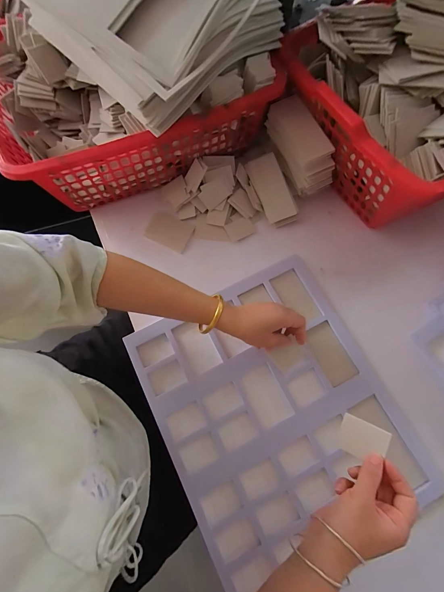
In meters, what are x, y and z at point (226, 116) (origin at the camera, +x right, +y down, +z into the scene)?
(0.007, -0.290, 0.452)

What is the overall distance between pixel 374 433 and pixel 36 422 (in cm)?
35.7

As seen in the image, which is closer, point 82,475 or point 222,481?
point 82,475

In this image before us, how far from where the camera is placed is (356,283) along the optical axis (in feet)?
1.642

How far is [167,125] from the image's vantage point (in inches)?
16.27

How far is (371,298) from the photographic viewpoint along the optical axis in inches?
19.09

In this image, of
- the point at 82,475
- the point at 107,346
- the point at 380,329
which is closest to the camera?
the point at 82,475

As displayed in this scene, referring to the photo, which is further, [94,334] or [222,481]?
[94,334]

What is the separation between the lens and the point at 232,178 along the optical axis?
54.3 cm

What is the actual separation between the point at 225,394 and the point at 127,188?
41.5cm

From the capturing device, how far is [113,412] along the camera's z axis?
1.343 ft

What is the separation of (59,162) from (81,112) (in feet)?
0.655

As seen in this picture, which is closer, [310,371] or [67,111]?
[310,371]

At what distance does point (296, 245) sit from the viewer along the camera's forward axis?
1.764 feet

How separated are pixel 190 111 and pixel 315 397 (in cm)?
48.8

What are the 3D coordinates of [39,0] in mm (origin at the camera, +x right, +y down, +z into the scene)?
(-268, -434, 409)

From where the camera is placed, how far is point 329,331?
1.605 feet

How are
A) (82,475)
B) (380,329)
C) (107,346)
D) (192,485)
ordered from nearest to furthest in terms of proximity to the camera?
(82,475), (192,485), (380,329), (107,346)

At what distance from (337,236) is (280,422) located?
0.354m

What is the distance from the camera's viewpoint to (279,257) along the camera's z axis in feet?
1.736

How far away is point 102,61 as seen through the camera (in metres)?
0.386

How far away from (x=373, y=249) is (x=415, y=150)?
0.538 feet

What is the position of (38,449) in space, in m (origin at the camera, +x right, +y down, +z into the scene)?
(-0.137, 0.115, 0.211)
